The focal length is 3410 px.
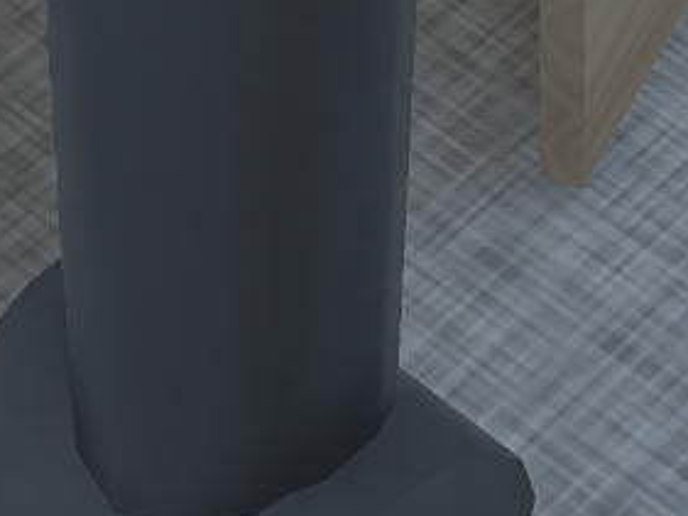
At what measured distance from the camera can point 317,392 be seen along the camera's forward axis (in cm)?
73.1

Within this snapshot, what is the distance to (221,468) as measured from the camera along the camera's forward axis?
0.743m

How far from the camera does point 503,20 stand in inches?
41.57

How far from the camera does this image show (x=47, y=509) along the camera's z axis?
78.2cm
